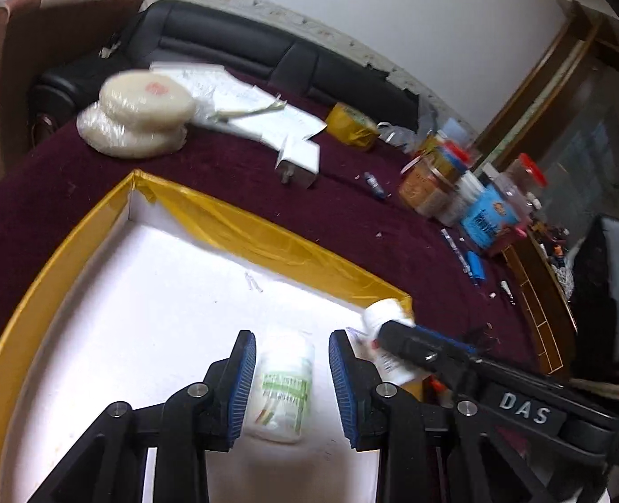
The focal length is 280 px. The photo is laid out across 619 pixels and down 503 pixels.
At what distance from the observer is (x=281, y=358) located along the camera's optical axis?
0.493ft

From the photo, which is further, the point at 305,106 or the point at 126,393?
the point at 305,106

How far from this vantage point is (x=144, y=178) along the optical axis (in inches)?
5.82

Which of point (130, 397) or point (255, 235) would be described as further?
point (255, 235)

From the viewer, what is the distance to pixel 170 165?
22.8 cm

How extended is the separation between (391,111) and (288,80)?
57.9 cm

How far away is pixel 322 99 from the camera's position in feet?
4.059

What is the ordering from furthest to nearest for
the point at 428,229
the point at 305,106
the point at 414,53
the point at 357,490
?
1. the point at 414,53
2. the point at 305,106
3. the point at 428,229
4. the point at 357,490

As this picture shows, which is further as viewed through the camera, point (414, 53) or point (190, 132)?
point (414, 53)

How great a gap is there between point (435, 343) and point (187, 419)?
0.372 ft

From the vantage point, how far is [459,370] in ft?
0.313

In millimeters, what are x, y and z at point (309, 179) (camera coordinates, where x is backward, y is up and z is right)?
(-308, 82, 1)

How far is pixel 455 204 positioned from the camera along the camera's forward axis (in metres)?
0.452

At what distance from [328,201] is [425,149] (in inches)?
10.97

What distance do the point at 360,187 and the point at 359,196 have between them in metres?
0.026

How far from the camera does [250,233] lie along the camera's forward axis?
0.585 feet

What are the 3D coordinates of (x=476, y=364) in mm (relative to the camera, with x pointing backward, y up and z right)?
(-86, -42, 66)

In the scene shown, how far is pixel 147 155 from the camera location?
0.213 m

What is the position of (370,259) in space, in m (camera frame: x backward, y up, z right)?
(-0.290, -0.008, 0.065)

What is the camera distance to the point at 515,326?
0.433 metres

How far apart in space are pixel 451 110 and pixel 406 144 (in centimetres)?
64.9

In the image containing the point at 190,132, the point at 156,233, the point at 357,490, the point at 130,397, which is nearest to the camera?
the point at 130,397

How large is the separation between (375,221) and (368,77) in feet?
4.222
